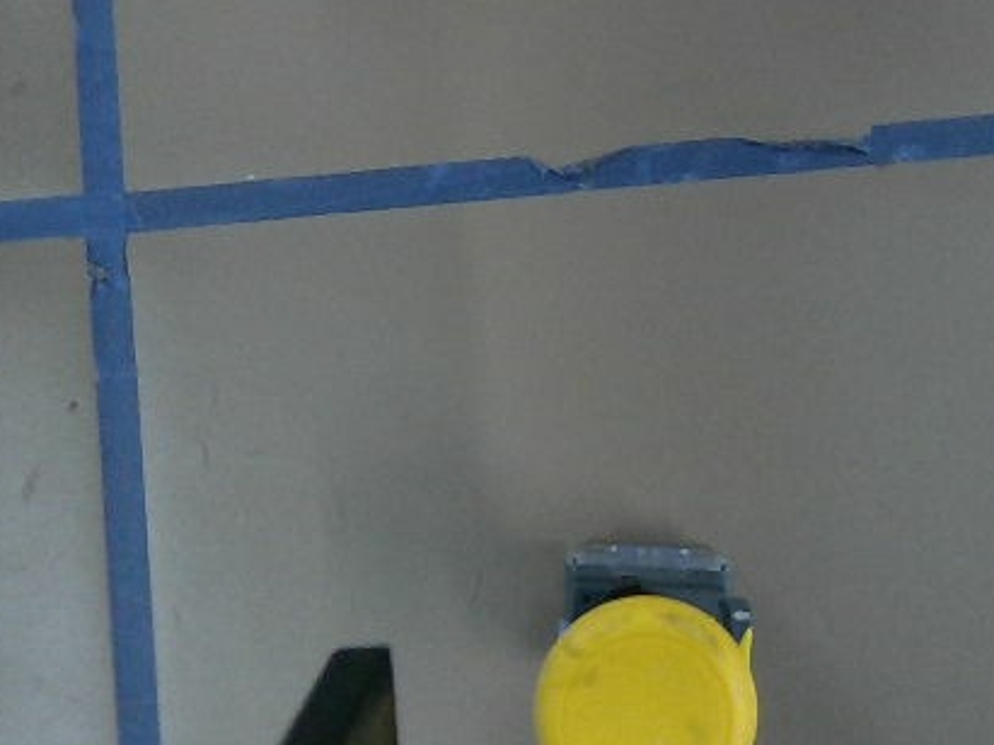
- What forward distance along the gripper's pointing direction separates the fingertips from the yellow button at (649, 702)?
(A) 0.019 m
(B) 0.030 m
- B
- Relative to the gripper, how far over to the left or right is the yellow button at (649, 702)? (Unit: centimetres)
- Left 1.1 cm
